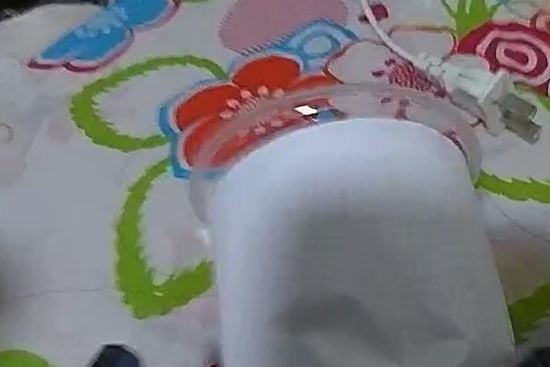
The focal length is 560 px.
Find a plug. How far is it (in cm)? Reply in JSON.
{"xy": [477, 89], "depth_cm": 19.5}
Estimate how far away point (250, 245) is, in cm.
11.1
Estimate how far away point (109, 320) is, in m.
0.167
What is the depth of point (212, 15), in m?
0.267
